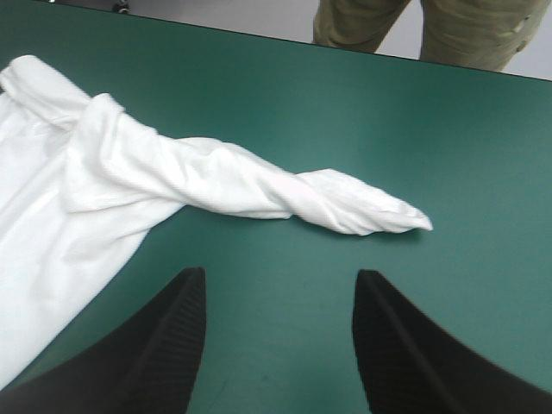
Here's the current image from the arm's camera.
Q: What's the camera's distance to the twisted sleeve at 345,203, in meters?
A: 0.43 meters or so.
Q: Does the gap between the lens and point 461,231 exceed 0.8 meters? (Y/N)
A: N
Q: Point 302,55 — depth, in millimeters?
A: Close to 545 millimeters.
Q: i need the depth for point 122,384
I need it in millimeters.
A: Point 122,384 sits about 66 millimeters away.
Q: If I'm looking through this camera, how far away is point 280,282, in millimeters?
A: I'd say 423 millimeters.
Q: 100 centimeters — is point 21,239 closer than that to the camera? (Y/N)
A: Y
